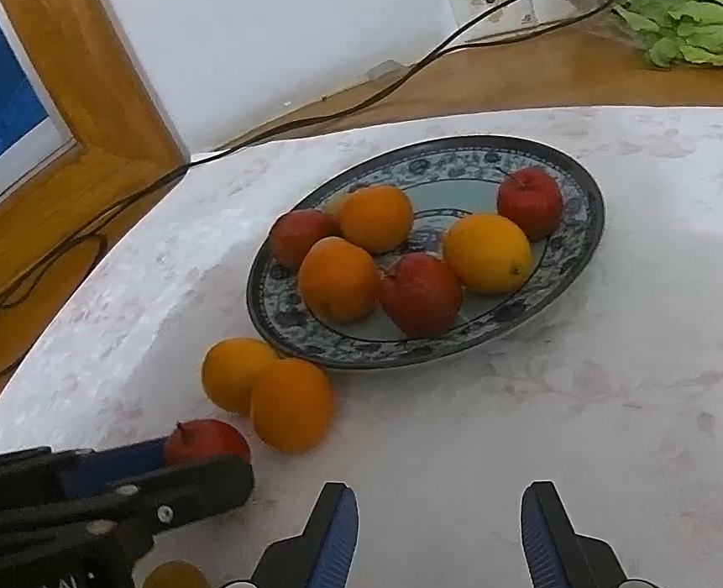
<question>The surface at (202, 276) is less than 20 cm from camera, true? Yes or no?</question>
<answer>no</answer>
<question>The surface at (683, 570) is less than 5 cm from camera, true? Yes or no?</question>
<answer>no</answer>
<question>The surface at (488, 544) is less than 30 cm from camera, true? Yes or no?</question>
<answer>yes</answer>
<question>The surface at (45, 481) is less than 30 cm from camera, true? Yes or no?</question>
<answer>yes</answer>
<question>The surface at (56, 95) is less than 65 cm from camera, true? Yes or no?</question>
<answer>yes</answer>
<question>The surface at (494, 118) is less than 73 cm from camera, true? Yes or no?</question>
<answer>yes</answer>
